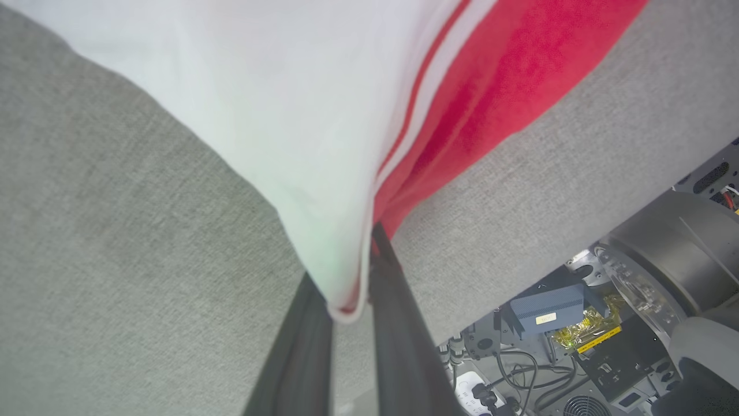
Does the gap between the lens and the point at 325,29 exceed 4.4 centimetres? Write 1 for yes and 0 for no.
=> 1
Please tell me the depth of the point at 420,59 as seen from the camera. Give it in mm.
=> 88
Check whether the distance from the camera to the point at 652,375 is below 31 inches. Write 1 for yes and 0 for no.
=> 1
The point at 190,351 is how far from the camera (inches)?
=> 5.8
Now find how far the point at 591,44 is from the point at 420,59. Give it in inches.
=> 2.5
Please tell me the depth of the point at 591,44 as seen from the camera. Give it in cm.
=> 9.8
